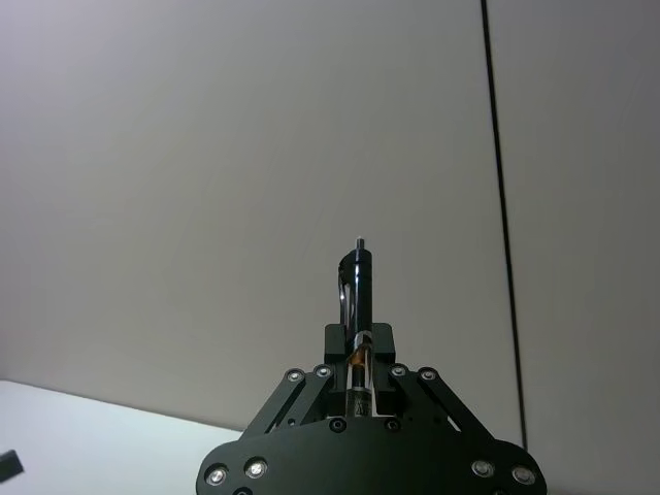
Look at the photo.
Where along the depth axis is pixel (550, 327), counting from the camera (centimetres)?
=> 32.0
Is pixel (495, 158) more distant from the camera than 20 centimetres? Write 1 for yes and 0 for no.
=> 1
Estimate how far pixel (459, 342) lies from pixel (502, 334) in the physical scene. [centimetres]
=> 3.8
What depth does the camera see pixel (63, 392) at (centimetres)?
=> 70.9
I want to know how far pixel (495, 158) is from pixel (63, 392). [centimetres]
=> 79.1
